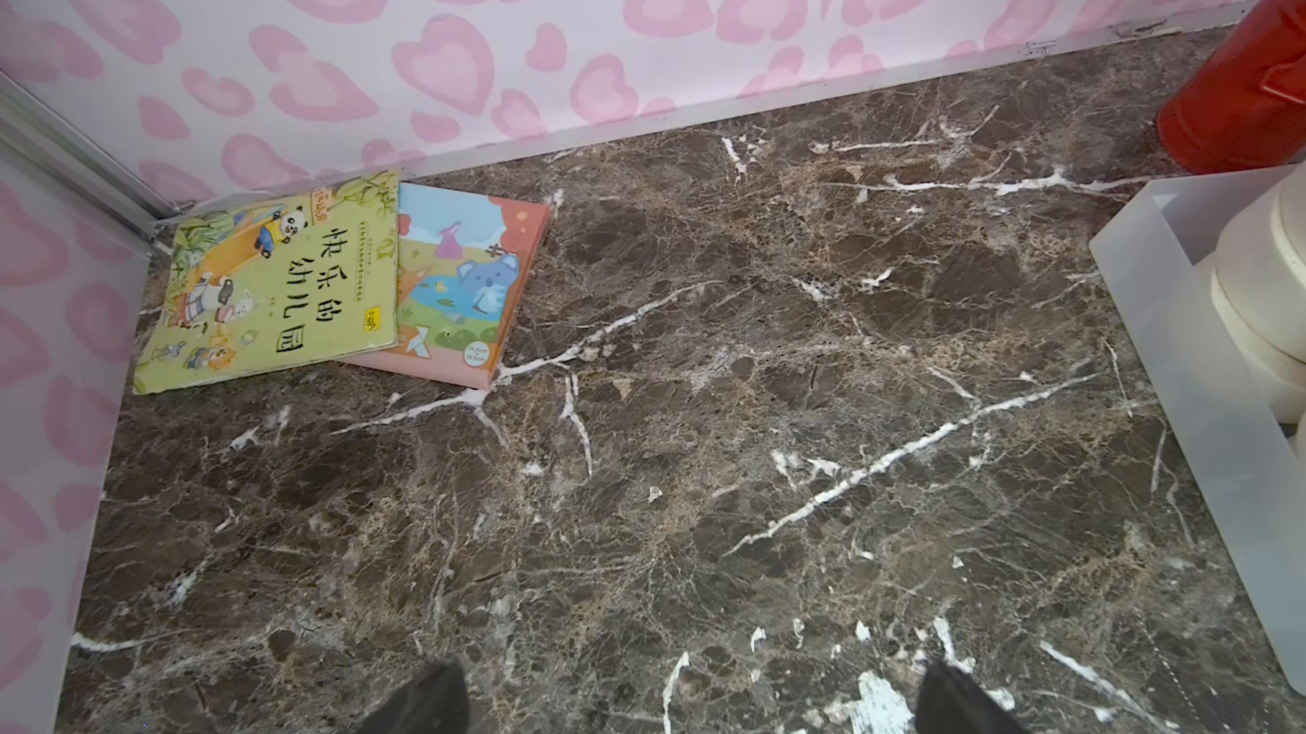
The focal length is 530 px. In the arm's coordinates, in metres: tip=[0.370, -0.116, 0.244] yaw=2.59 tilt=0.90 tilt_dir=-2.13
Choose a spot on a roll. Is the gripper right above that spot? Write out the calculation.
Roll: pixel (1282, 297)
Spot straight below the gripper: (690, 664)
Error right in the image ~ 0.336 m
Error up in the image ~ 0.175 m
Image right, in the arm's axes = (cos(yaw), sin(yaw)) = (cos(2.59), sin(2.59)) = (-0.852, 0.524)
Image up, in the arm's axes = (-sin(yaw), cos(yaw)) = (-0.524, -0.852)
Move = error right * image right + error up * image up = 0.336 * (-0.852, 0.524) + 0.175 * (-0.524, -0.852) = (-0.378, 0.027) m
Goal = tip + move = (0.370, -0.116) + (-0.378, 0.027) = (-0.008, -0.089) m
Length of the move = sqrt((-0.378)**2 + 0.027**2) = 0.379 m
Lined up (within 0.02 m)? 0.379 >= 0.02, so no
